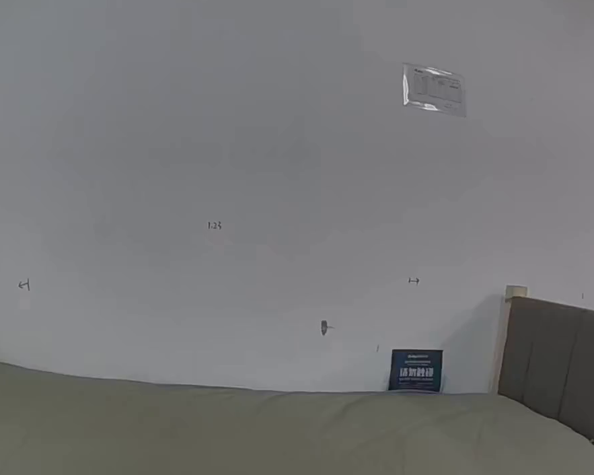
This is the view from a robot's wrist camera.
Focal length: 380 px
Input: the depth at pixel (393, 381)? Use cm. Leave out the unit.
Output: 111.2
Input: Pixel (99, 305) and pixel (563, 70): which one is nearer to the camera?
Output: pixel (99, 305)
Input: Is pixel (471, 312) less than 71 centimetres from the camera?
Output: no
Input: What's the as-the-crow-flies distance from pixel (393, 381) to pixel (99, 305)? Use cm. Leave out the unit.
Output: 94.3
